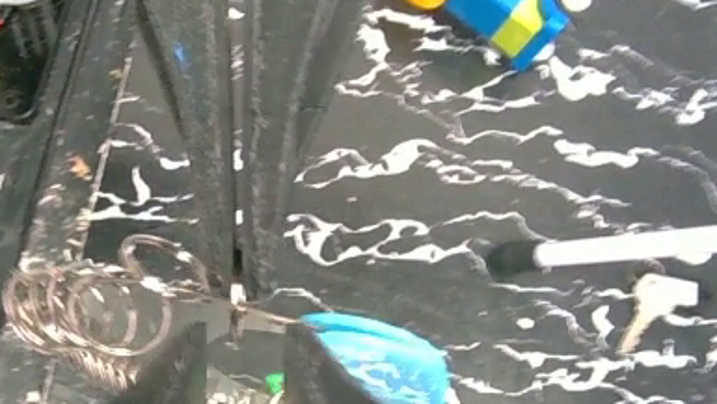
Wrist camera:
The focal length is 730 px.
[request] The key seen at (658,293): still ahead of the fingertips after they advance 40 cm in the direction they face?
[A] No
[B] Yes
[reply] A
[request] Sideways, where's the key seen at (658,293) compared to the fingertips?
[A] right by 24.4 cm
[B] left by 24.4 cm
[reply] A
